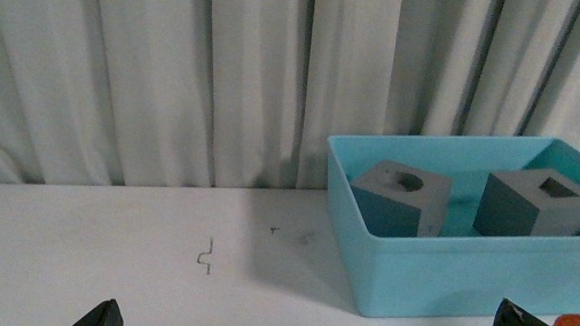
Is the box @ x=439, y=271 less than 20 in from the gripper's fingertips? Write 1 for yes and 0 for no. 1
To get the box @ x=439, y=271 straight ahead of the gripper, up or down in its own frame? down
